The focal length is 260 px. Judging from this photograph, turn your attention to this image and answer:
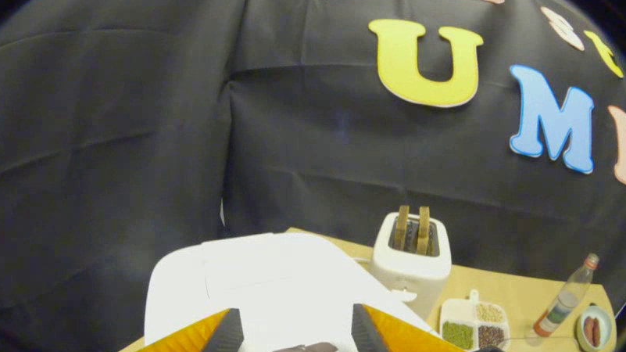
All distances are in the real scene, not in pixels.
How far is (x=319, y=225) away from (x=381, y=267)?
19.25 inches

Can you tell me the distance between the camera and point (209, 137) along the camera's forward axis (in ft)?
2.666

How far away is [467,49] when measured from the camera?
21.68 inches

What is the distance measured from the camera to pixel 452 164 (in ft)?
2.117

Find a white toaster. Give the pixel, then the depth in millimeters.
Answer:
(412, 258), 363 millimeters

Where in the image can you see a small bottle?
(566, 299)

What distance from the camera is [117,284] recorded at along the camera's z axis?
0.560 m

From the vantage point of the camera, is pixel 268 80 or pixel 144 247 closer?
pixel 144 247

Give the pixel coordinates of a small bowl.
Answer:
(592, 329)

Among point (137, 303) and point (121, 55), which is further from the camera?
point (137, 303)

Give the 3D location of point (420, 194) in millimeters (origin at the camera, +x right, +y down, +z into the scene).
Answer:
(324, 55, 697)

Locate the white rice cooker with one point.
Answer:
(261, 287)

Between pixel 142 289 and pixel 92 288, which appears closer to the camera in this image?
pixel 92 288

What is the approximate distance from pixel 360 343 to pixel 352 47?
32.24 inches

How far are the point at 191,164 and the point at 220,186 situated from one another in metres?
0.158

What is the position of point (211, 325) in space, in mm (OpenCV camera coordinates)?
(-56, 93, 106)

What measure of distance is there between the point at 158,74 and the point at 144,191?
0.423 metres

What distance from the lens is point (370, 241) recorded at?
784 mm

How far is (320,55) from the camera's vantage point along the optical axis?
72.8cm

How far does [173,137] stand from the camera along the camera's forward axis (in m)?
0.705

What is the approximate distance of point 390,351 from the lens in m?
0.080
